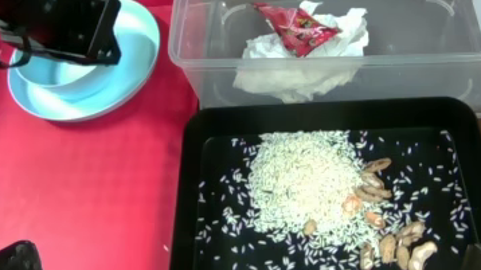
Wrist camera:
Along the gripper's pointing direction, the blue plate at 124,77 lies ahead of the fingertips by 38.6 cm.
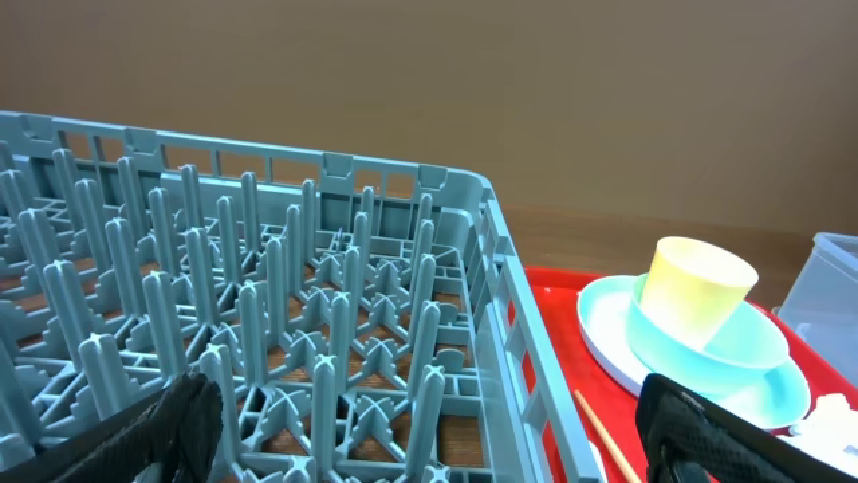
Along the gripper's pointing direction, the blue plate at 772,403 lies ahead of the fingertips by 17.0 cm.
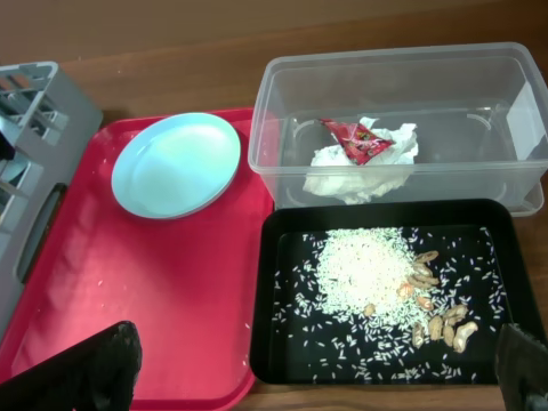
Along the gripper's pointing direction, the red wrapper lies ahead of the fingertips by 37.1 cm.
